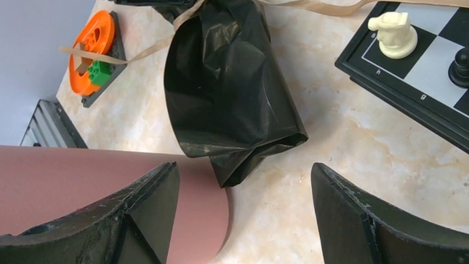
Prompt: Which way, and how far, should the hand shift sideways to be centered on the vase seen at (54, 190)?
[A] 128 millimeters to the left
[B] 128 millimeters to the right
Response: [A]

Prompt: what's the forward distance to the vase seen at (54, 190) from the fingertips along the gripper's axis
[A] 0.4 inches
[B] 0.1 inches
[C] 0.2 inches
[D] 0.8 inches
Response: [D]

